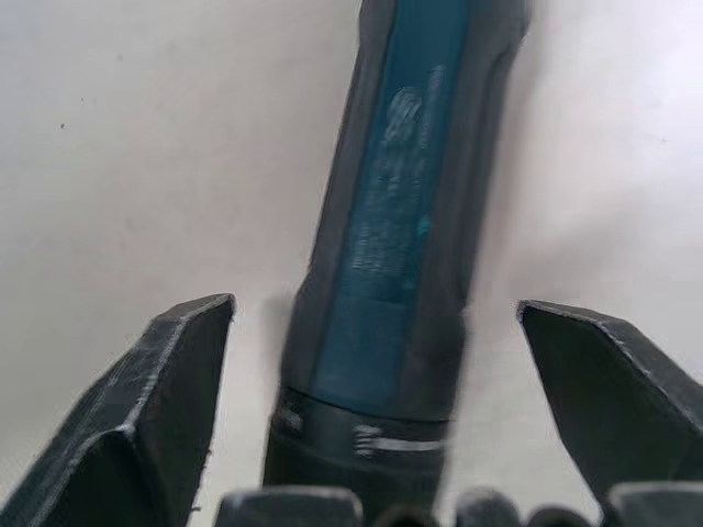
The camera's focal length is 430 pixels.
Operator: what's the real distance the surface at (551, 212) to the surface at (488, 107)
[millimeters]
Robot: 35 mm
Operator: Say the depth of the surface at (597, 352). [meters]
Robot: 0.074 m
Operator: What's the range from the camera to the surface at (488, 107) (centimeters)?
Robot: 8.5 cm
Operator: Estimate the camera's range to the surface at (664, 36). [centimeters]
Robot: 10.6 cm
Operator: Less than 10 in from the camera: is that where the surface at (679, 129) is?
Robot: yes
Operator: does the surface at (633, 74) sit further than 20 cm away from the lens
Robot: no
